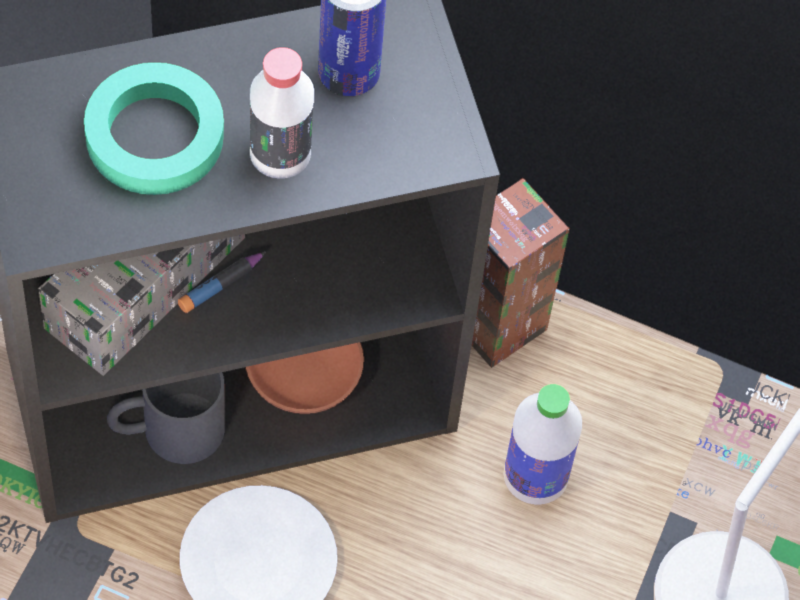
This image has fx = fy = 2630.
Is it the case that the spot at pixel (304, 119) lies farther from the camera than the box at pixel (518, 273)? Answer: no
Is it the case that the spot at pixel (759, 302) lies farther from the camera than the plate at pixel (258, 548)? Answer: yes
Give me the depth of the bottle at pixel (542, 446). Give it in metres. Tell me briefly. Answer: It's 2.49 meters away.
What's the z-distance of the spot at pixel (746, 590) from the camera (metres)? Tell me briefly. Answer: Roughly 2.55 meters.
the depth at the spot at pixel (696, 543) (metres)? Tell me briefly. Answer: 2.57 meters or so.
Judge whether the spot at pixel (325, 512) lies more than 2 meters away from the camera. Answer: yes
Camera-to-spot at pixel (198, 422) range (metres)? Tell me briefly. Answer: About 2.51 meters.
